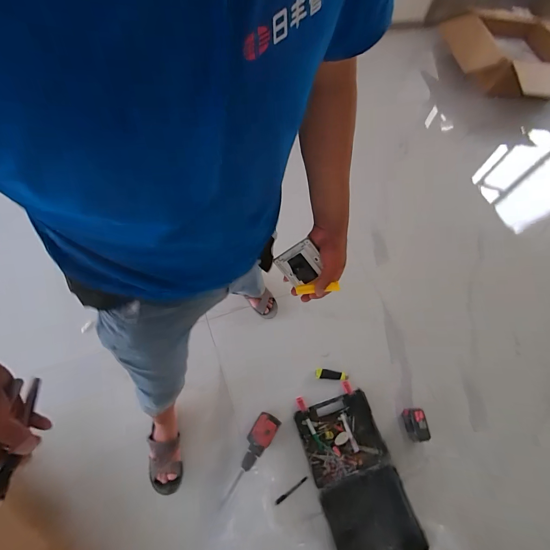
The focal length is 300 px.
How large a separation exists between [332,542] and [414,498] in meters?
0.315

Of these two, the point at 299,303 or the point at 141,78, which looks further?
the point at 299,303

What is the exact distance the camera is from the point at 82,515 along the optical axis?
1005 mm

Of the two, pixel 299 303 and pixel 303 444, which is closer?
pixel 303 444

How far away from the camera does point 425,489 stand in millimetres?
1047

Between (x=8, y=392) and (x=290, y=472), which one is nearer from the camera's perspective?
(x=8, y=392)

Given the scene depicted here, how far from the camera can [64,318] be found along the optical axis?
1185mm

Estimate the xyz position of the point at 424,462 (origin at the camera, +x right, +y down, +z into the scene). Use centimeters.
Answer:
(54.9, 69.1, 110.3)

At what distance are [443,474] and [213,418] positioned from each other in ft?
2.830

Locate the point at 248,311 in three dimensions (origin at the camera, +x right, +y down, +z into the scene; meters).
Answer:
(-0.116, 0.158, 1.311)

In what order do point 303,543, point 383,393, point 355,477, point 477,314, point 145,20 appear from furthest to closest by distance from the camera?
point 477,314 > point 383,393 > point 355,477 > point 303,543 > point 145,20

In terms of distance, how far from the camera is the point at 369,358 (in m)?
1.276

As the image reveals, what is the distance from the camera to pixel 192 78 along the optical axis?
180 mm

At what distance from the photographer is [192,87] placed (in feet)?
0.601

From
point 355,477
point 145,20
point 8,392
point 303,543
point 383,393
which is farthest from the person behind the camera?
point 383,393

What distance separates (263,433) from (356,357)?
0.534 meters

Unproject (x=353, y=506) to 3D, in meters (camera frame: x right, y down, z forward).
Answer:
(0.274, 0.803, 1.039)

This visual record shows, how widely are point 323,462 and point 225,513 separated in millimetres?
363

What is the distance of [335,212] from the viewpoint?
0.510m

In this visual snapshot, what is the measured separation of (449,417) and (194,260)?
1329 mm

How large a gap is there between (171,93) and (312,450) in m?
1.203

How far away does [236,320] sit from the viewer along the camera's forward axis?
129.0 cm

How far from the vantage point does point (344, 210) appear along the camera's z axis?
51.2cm
